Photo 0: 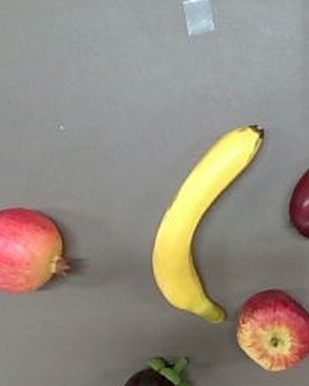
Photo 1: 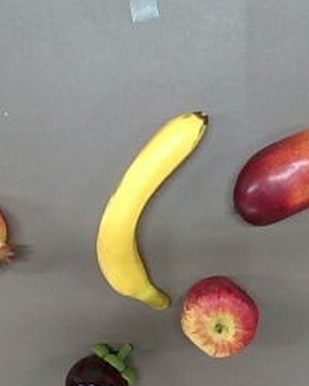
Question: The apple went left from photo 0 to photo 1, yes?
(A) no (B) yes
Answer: (B)

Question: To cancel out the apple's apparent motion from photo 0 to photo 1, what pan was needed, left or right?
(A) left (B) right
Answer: (A)

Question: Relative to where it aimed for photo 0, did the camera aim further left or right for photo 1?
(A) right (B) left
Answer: (A)

